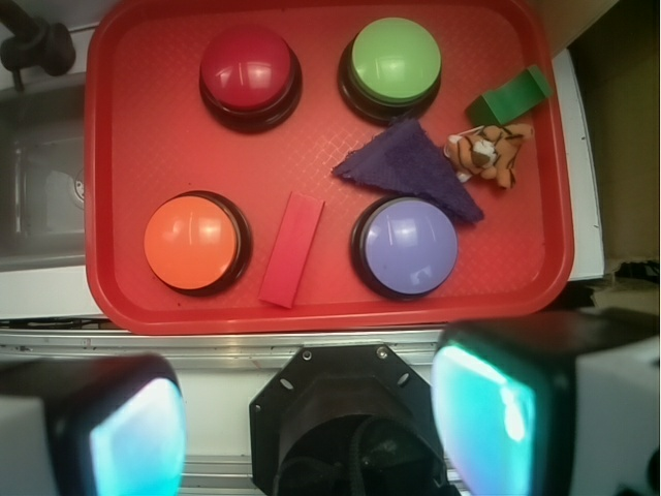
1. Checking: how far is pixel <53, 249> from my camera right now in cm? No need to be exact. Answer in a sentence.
That's 29 centimeters.
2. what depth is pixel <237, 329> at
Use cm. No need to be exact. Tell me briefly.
Close to 28 centimeters.
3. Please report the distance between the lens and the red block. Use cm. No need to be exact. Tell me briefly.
Estimated at 28 centimeters.
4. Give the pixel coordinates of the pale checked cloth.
I don't see a pale checked cloth.
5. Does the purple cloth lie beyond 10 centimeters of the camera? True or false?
true
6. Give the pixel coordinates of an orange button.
<192, 242>
